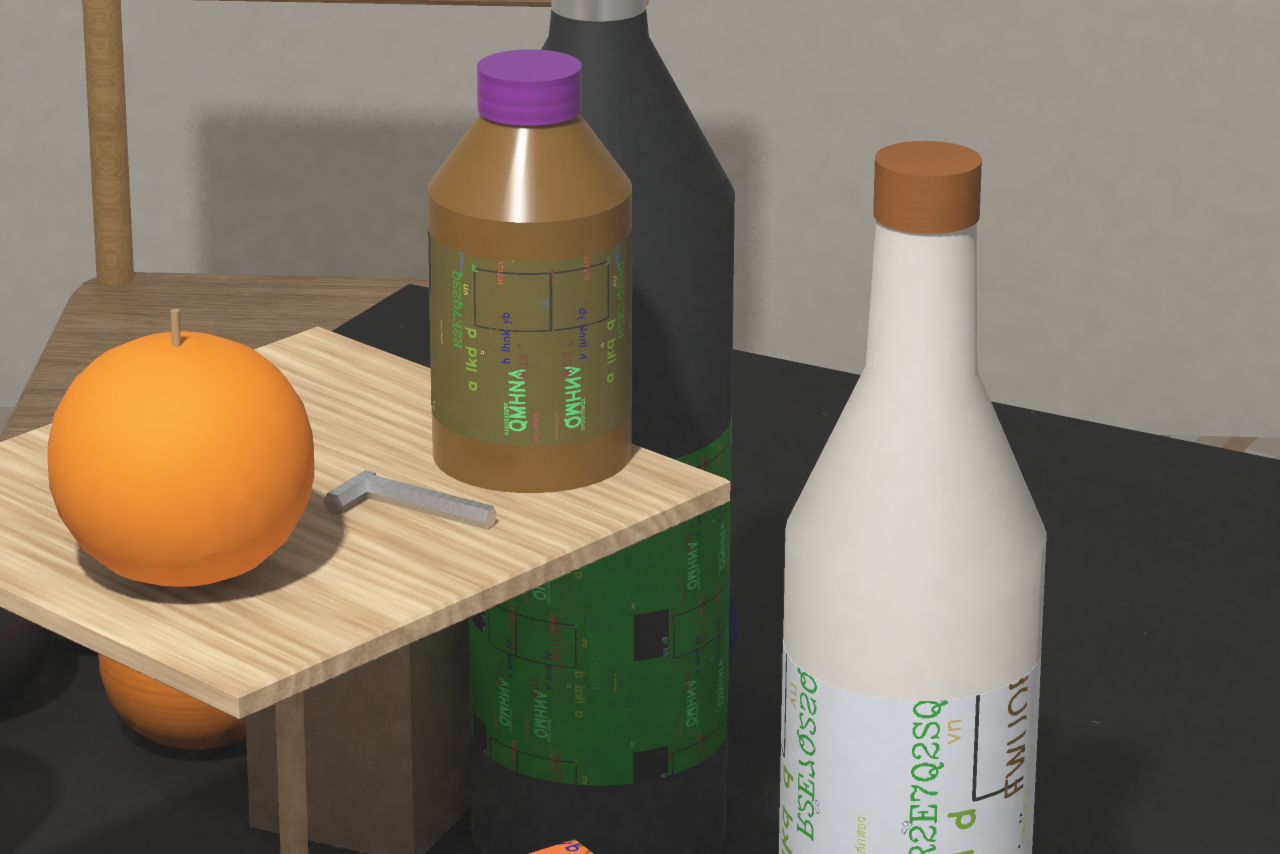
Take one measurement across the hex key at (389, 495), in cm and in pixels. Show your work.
Physical span ≈ 4.8 cm
Edges: (332, 490), (493, 506)
Span in pixels = √((493 - 332)² + (506 - 490)²) = 162 px
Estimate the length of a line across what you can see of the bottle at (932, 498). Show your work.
Physical span ≈ 6.7 cm
Edges: (799, 496), (1033, 501)
Span in pixels = √((1033 - 799)² + (501 - 496)²) = 234 px
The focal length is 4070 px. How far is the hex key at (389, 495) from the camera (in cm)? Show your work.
Distance from the camera = focal length × physical span / span in pixels = 4070 × 4.8 / 162 = 120.6 cm
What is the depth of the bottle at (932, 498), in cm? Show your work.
Distance from the camera = focal length × physical span / span in pixels = 4070 × 6.7 / 234 = 116.5 cm
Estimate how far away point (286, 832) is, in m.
1.225
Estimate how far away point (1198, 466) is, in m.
1.694
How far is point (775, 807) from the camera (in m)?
1.420
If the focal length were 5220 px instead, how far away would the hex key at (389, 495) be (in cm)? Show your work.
Distance from the camera = focal length × physical span / span in pixels = 5220 × 4.8 / 162 = 154.7 cm
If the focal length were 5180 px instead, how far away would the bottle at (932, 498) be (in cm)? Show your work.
Distance from the camera = focal length × physical span / span in pixels = 5180 × 6.7 / 234 = 148.3 cm
